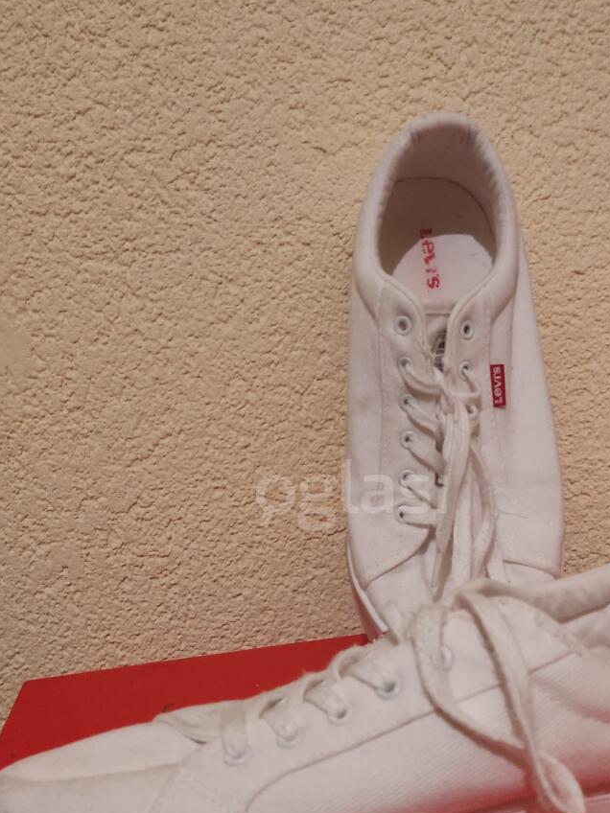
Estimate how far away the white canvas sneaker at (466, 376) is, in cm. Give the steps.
Opposite edges: (436, 114), (436, 601)
Actual size parallel to the image plane ≈ 24.2 cm
Size in the image = 601 - 114 = 487 px
Focal length ≈ 890 px
Distance = focal length * actual size / size in the image = 890 * 24.2 / 487 = 44.2 cm
